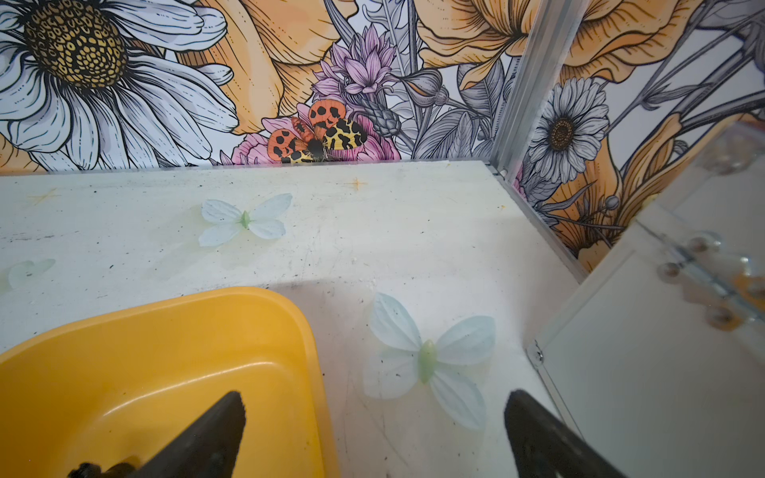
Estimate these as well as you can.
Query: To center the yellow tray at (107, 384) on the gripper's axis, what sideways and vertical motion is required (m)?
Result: Aligning the claw with the yellow tray at (107, 384) in the gripper's own frame takes 0.158 m to the left and 0.049 m down.
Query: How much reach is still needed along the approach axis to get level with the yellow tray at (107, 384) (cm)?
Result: Ignoring sideways offset, the yellow tray at (107, 384) is ahead of the fingertips along the approach axis by 4.9 cm.
